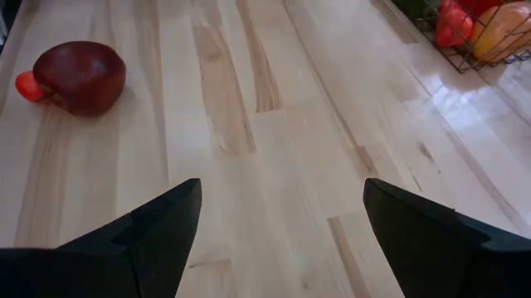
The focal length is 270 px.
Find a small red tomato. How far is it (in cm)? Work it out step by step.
Location: (28, 88)
Endpoints: (21, 74), (36, 101)
Size in the image = sqrt((36 - 21)^2 + (101 - 74)^2) = 31 px
Actual size ≈ 2.9 cm
Distance = focal length * actual size / size in the image = 270 * 2.9 / 31 = 25.3 cm
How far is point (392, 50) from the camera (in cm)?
36.7
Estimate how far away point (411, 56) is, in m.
0.362
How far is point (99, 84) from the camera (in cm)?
25.7
